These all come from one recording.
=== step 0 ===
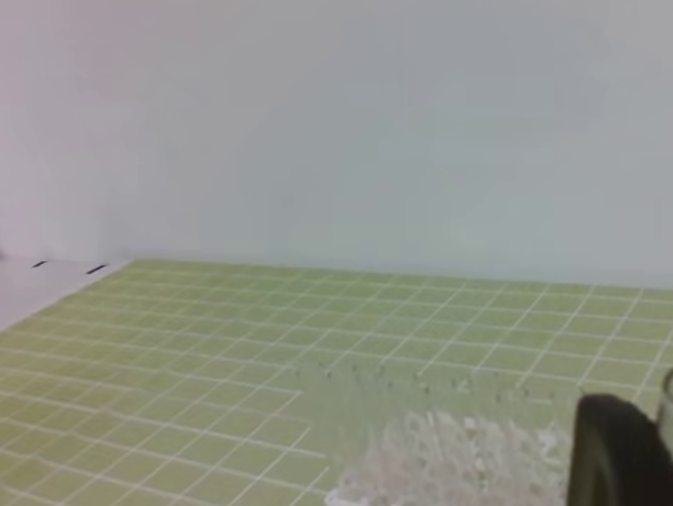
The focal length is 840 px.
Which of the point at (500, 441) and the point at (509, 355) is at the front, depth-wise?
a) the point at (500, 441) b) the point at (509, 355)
a) the point at (500, 441)
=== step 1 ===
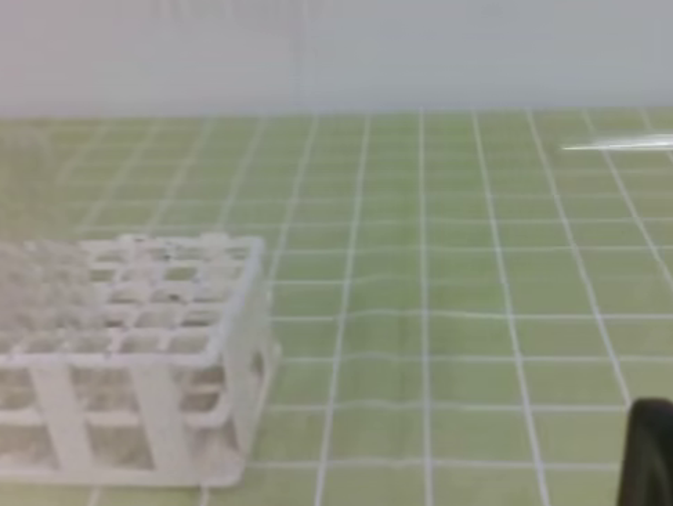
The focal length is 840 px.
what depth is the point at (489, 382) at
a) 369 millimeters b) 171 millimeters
a) 369 millimeters
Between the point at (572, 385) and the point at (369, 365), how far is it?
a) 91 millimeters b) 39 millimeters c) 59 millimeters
a) 91 millimeters
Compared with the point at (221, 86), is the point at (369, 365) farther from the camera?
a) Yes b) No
b) No
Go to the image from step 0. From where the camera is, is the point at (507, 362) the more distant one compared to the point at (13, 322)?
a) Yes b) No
b) No
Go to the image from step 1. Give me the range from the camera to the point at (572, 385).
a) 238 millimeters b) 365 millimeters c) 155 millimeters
b) 365 millimeters
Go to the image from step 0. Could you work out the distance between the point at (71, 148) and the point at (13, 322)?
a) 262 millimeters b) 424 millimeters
a) 262 millimeters
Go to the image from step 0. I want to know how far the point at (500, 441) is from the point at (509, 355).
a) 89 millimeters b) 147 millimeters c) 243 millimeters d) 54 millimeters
c) 243 millimeters
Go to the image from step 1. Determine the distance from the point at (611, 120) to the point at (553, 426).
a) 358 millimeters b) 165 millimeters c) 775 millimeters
a) 358 millimeters
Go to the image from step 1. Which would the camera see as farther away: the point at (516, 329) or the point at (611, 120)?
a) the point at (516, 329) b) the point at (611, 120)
b) the point at (611, 120)
